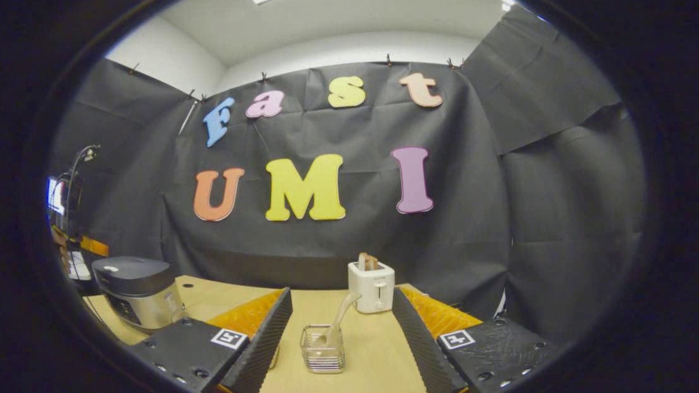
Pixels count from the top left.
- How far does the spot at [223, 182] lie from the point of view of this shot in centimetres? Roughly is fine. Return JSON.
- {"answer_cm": 96}
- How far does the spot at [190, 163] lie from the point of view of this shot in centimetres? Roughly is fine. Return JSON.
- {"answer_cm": 102}
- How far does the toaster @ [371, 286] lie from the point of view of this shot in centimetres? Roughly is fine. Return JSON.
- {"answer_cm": 54}
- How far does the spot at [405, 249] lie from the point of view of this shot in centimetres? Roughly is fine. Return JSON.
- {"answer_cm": 79}
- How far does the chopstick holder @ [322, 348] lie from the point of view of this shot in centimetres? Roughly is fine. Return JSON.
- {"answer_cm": 24}
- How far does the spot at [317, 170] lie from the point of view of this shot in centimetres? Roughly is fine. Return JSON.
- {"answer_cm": 88}
